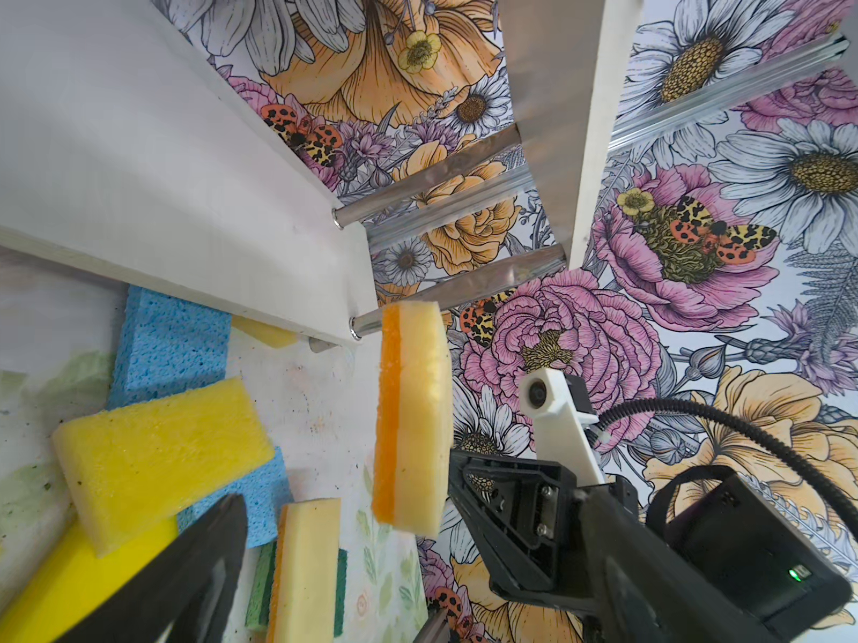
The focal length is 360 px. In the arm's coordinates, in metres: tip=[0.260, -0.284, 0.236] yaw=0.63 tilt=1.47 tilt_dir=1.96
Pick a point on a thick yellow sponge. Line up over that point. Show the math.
Thick yellow sponge: pixel (145, 456)
Spot straight below the gripper: (22, 586)
Error right in the image ~ 0.031 m
Error up in the image ~ 0.070 m
Image right, in the arm's axes = (cos(yaw), sin(yaw)) = (cos(0.63), sin(0.63)) = (0.808, 0.589)
Image up, in the arm's axes = (-sin(yaw), cos(yaw)) = (-0.589, 0.808)
Move = error right * image right + error up * image up = 0.031 * (0.808, 0.589) + 0.070 * (-0.589, 0.808) = (-0.016, 0.075) m
Target = tip + move = (0.260, -0.284) + (-0.016, 0.075) = (0.244, -0.209) m
Length of the move = sqrt((-0.016)**2 + 0.075**2) = 0.077 m
Lined up to begin with (within 0.02 m)? 0.077 >= 0.02, so no
